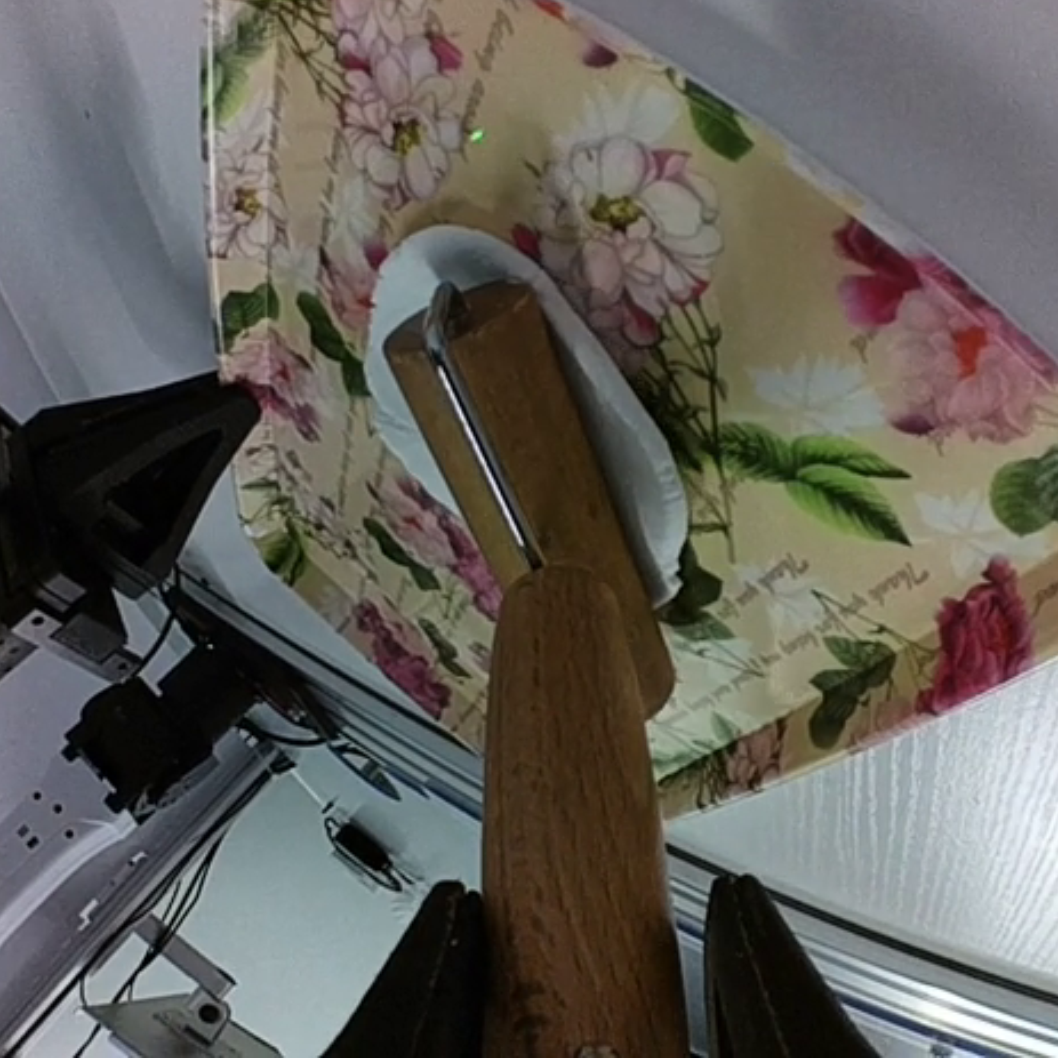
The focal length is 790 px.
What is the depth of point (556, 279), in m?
0.142
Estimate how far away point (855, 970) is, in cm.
27.3
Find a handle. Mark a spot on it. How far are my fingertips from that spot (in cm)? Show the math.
Where the fingertips would meet: at (629, 905), depth ≈ 9.4 cm
Handle: at (579, 922), depth ≈ 7.9 cm
Ahead = object depth - fingertip depth = 7.9 - 9.4 = -1.5 cm
Right of the fingertips ≈ -0.6 cm
Down from the fingertips ≈ -0.6 cm
Straight-line distance = sqrt(ahead^2 + right^2 + down^2) = sqrt((-1.5)^2 + (-0.6)^2 + (-0.6)^2) = 1.7 cm
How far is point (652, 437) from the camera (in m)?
0.143
